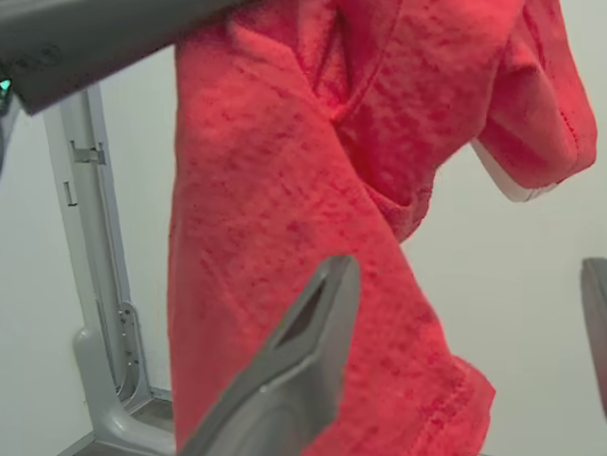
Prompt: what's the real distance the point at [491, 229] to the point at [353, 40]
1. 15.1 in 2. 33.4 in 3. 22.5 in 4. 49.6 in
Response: 3.

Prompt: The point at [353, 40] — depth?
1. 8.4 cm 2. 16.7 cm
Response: 2.

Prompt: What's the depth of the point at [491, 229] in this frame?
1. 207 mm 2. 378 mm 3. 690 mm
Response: 3.

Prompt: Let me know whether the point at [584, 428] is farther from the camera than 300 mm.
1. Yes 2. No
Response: 1.

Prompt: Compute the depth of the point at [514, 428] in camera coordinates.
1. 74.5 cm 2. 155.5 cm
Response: 1.

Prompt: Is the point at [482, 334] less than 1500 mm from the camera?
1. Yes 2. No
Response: 1.

